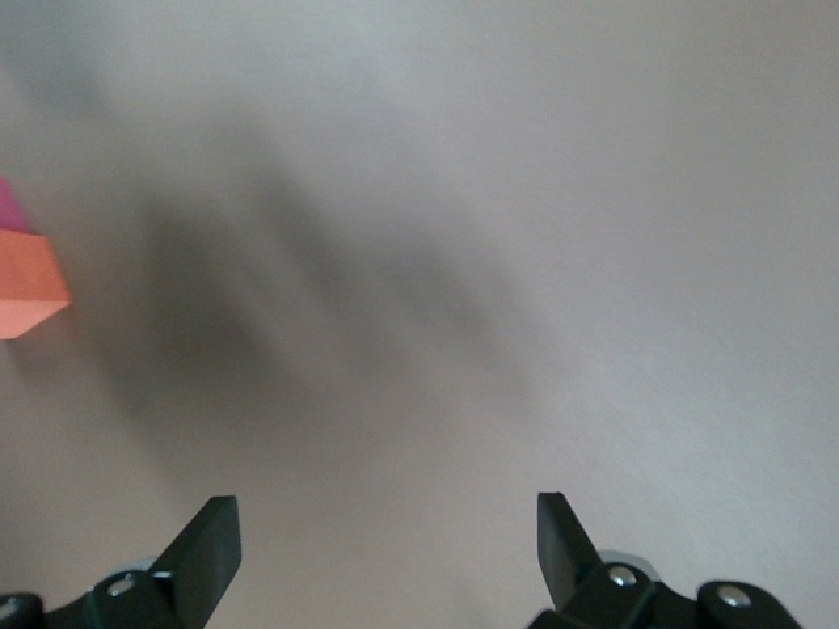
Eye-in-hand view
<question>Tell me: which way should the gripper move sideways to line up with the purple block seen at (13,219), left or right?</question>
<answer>left</answer>
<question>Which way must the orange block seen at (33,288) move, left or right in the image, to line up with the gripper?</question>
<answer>right</answer>
